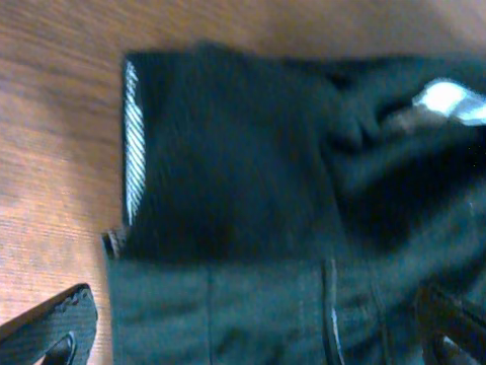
Prompt: Give me the side offset to the black cloth at (248,283), measured from the fingertips. Use millimeters.
Response: 3 mm left

Prompt: From the fingertips, how far forward (along the gripper axis) is the black cloth at (248,283)?
A. 105 mm
B. 74 mm
C. 149 mm
D. 52 mm
Response: D

